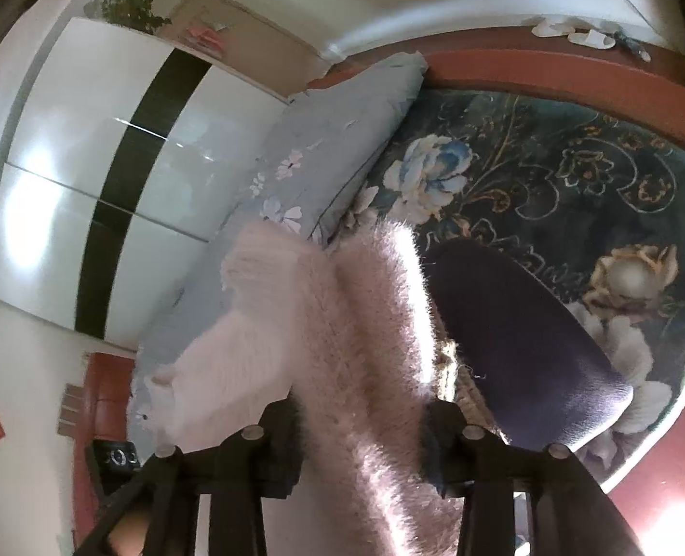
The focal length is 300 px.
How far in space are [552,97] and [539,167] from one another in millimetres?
152

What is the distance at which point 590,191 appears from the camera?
248 millimetres

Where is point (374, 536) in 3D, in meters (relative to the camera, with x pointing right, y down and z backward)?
(0.008, 0.074, -0.061)

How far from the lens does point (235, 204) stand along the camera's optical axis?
4.274 ft

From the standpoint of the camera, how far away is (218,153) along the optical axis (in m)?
1.62

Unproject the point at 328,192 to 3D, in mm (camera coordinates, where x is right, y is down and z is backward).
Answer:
(-31, -179, -604)

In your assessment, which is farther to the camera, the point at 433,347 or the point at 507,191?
the point at 507,191

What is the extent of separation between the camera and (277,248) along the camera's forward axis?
132 mm

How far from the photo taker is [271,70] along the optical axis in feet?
7.56

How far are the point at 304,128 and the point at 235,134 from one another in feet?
3.18

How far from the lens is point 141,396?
119.1 cm

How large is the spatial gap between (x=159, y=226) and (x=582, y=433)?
6.804ft

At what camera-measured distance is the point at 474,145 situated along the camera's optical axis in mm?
408

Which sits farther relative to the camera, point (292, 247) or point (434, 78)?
point (434, 78)

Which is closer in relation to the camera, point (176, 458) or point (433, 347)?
point (176, 458)

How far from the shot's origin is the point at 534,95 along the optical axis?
33.6 centimetres

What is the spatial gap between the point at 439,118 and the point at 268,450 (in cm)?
59.0

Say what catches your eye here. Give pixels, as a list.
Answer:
- dark purple garment (518, 345)
